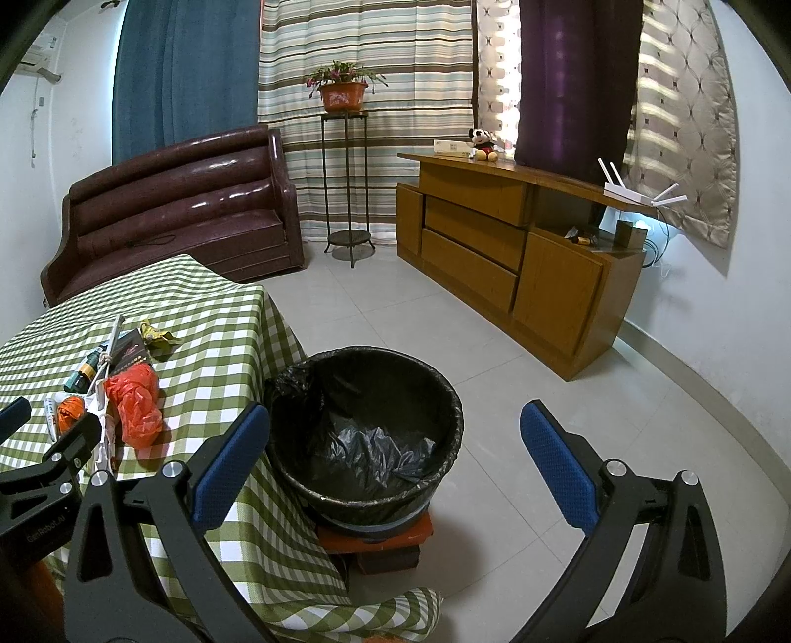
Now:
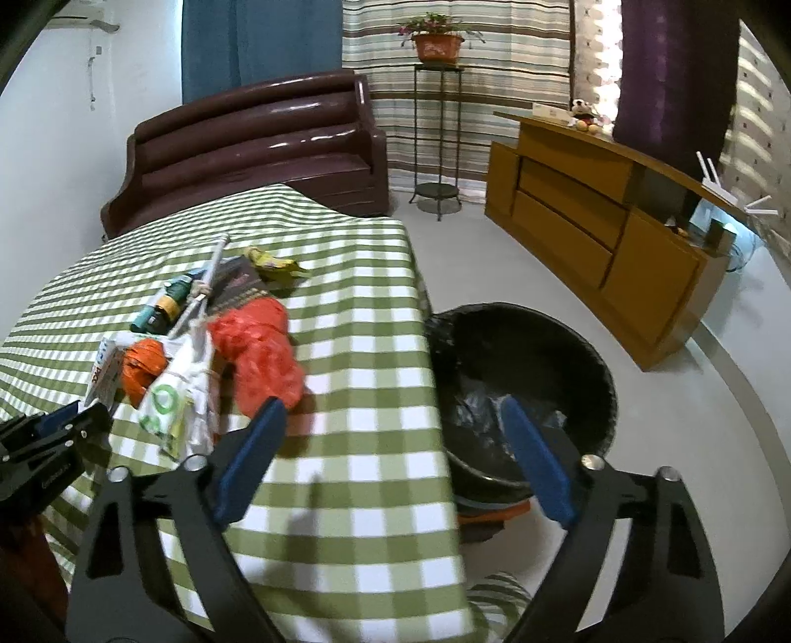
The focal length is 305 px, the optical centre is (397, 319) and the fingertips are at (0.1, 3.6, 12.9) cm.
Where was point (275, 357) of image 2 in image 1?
[137, 404]
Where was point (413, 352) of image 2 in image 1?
[236, 397]
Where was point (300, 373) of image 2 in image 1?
[157, 414]
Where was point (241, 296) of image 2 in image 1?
[131, 362]
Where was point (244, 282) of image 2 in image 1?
[134, 351]
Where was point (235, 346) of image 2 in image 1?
[118, 397]
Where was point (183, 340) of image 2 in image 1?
[93, 396]
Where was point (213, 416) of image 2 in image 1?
[110, 445]
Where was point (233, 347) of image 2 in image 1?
[117, 398]
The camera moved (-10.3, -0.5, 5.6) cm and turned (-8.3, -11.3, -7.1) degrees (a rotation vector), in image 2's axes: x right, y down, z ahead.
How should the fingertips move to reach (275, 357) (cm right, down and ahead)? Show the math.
Same point in image 1: (137, 404)
Lens distortion: too large to triangulate
Depth by eye ≈ 14.1 cm
Right of the camera ≈ -6.0 cm
Down from the camera ≈ 1.9 cm
From the fingertips = (right, down, depth) - fingertips = (-6.0, 1.9, 14.1) - (0.1, 3.6, 12.9) = (-6.1, -1.7, 1.2) cm
Would closing now pinch that exact spot? no
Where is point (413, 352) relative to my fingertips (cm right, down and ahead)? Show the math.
Same point in image 1: (236, 397)
Lens distortion: too large to triangulate
Depth by eye ≈ 19.7 cm
Right of the camera = (x - centre x) × depth / focal length = (413 - 397) × 19.7 / 305 = 1.0 cm
Down from the camera = (y - centre y) × depth / focal length = (352 - 319) × 19.7 / 305 = 2.1 cm
From the fingertips = (right, down, depth) - fingertips = (1.0, 2.1, 19.7) - (0.1, 3.6, 12.9) = (0.9, -1.5, 6.8) cm
Would closing now pinch that exact spot? no
